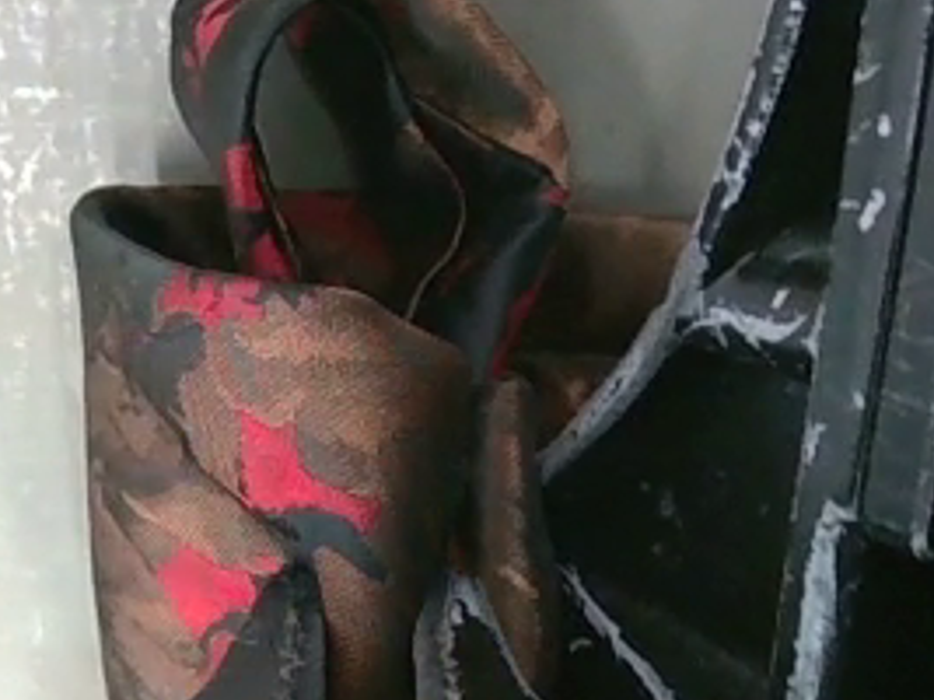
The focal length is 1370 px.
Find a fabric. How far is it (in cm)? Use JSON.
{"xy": [327, 376], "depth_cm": 12.5}
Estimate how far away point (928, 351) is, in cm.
8.7
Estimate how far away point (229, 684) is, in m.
0.11
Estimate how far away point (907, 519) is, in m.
0.09
